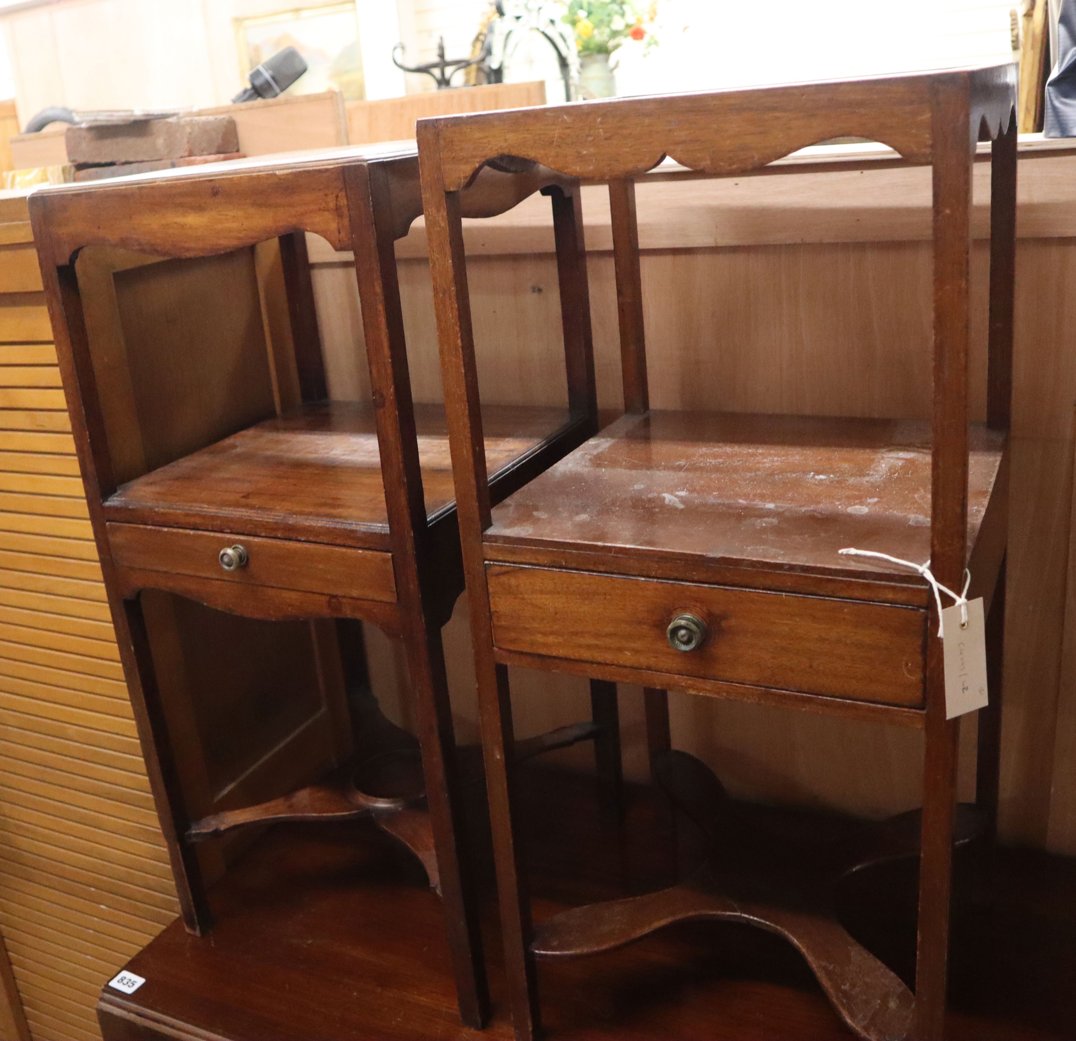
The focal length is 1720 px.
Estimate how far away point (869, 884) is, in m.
1.594
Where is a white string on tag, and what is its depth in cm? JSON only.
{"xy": [929, 578], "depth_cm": 115.7}
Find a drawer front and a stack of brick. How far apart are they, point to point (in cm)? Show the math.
Drawer front: at (728, 639), depth ≈ 123.7 cm
Stack of brick: at (149, 145), depth ≈ 187.2 cm
Gap in the image plane ≈ 74.6 cm
Depth gap = 187.2 - 123.7 = 63.5 cm
Straight-line distance = √(gap in the image plane² + depth gap²) = √(74.6² + 63.5²) = 98.0 cm
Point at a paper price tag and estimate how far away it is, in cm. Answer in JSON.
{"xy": [964, 660], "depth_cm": 117.4}
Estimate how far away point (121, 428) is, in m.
1.569
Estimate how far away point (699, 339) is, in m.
1.608
